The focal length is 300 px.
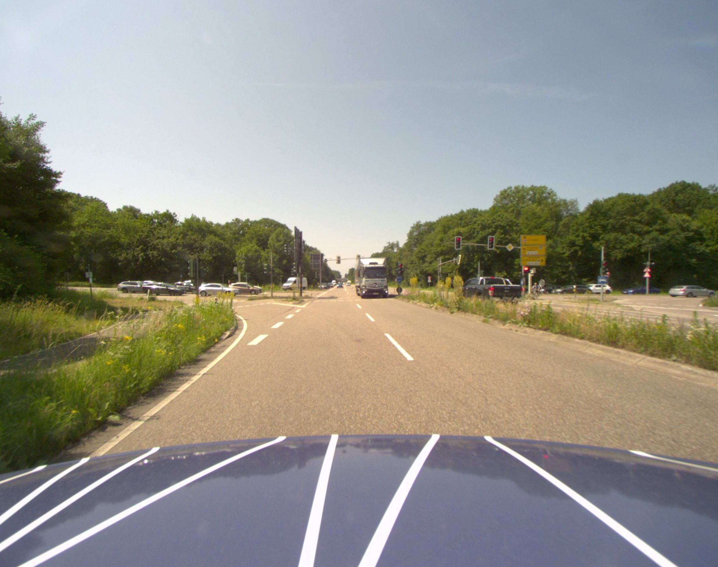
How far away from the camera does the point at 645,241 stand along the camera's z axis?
5719cm

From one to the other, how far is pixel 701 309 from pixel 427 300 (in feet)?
69.8

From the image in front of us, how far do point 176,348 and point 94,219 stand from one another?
66.8m

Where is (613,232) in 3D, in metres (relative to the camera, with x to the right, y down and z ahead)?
(45.27, -9.16, 57.70)

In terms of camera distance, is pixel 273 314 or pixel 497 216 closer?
pixel 273 314

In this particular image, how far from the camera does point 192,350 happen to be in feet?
19.7

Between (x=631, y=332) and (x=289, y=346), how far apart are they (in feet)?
23.7

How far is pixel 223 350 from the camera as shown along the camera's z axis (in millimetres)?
7476

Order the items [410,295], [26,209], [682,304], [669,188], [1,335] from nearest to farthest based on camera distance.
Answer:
[1,335], [26,209], [410,295], [682,304], [669,188]

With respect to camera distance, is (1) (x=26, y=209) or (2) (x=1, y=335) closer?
(2) (x=1, y=335)

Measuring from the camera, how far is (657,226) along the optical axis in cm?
5762

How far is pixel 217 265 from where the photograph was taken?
5901cm

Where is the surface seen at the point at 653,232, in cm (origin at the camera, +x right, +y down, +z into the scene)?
(5050, -879, 5616)

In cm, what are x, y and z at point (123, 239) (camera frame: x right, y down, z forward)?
(-4287, -804, 5079)

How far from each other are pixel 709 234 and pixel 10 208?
93.0 m

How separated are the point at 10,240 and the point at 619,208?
80.6m

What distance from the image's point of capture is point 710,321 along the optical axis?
51.1 feet

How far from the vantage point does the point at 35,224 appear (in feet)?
49.9

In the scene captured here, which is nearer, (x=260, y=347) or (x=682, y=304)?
(x=260, y=347)

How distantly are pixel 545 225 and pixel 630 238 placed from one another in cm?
1408

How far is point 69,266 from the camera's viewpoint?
17.0m

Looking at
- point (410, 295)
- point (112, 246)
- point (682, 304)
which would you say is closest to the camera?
point (410, 295)

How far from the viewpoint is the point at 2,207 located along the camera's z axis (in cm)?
1347
